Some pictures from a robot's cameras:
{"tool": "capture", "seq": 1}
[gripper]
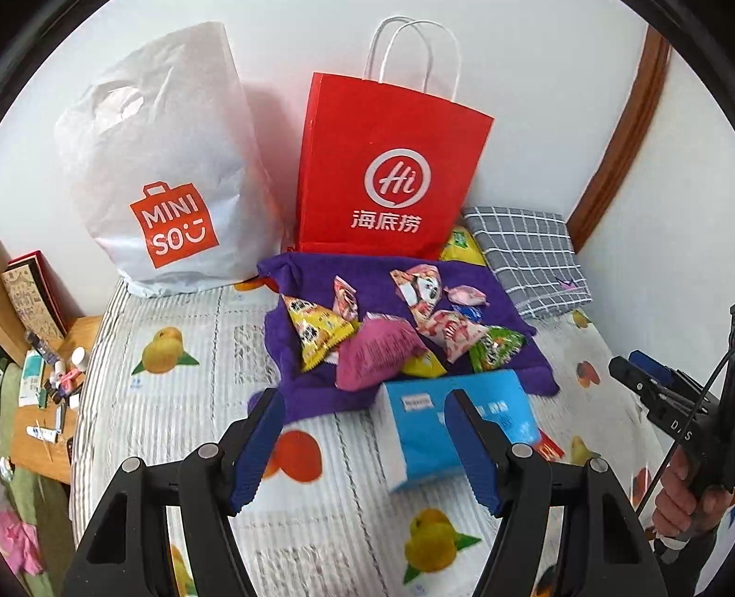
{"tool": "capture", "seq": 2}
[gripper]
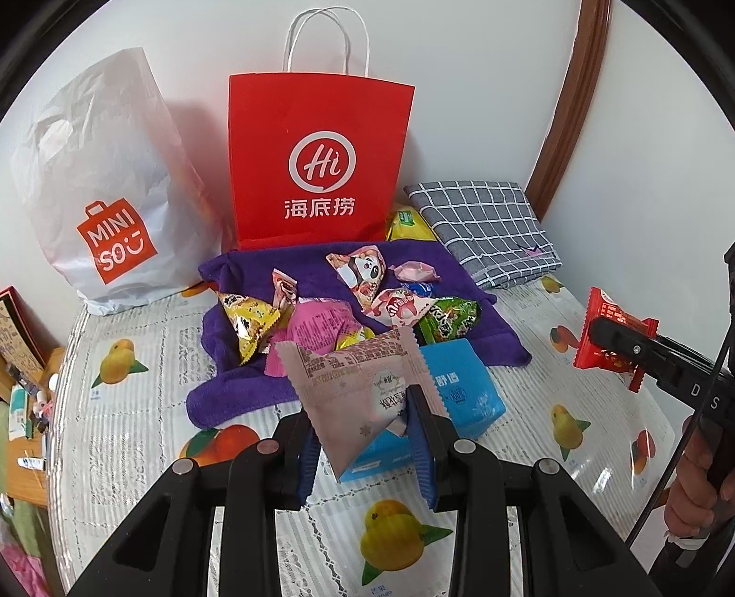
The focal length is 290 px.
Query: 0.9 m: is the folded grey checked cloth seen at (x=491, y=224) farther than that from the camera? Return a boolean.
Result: false
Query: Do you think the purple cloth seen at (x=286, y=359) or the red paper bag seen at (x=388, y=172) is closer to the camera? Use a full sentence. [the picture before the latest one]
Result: Of the purple cloth seen at (x=286, y=359) and the red paper bag seen at (x=388, y=172), the shallower in depth is the purple cloth.
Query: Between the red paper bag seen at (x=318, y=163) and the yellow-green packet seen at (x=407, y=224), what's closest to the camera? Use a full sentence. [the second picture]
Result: Of the yellow-green packet seen at (x=407, y=224) and the red paper bag seen at (x=318, y=163), the one nearer the lens is the red paper bag.
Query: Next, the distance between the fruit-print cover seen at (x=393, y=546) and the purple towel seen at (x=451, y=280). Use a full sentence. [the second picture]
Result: The distance of the fruit-print cover seen at (x=393, y=546) from the purple towel seen at (x=451, y=280) is about 0.345 m.
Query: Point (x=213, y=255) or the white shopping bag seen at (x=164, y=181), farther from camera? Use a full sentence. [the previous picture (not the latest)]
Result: Of point (x=213, y=255) and the white shopping bag seen at (x=164, y=181), the more distant from the viewpoint is point (x=213, y=255).
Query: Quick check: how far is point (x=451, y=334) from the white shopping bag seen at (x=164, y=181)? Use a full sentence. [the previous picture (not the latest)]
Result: Point (x=451, y=334) and the white shopping bag seen at (x=164, y=181) sit about 0.363 m from each other.
